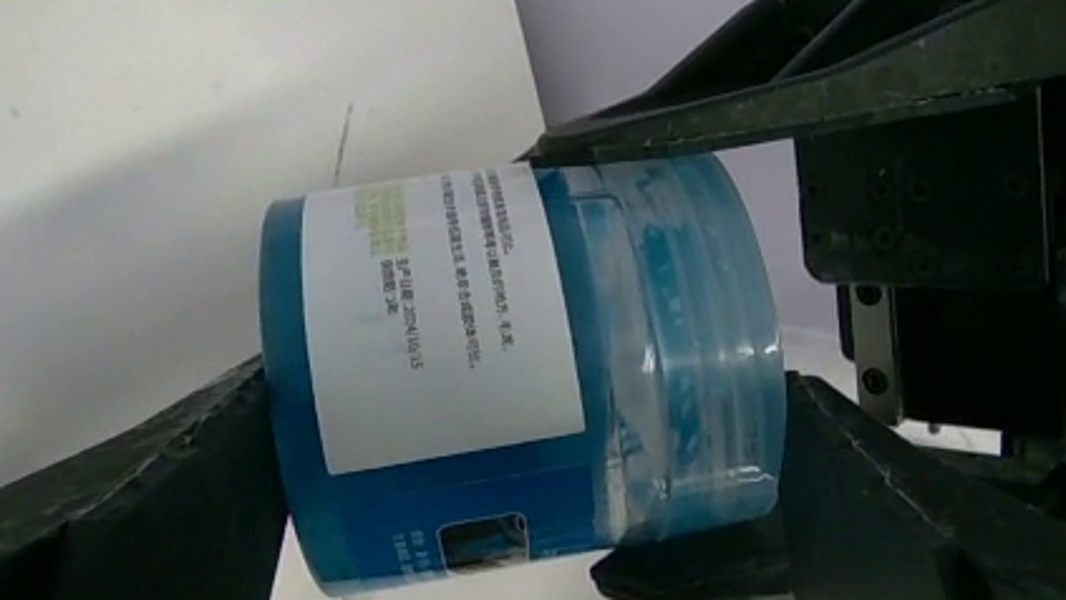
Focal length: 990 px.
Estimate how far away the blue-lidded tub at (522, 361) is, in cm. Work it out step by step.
Physical size ≈ 6.9 cm
Opposite edges: (272, 404), (773, 317)
Size in the image = sqrt((773 - 272)^2 + (404 - 317)^2) = 508 px
Depth = focal length * physical size / size in the image = 990 * 6.9 / 508 = 13.4 cm
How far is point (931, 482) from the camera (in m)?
0.096
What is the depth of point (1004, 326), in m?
0.200
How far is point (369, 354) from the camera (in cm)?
12.9
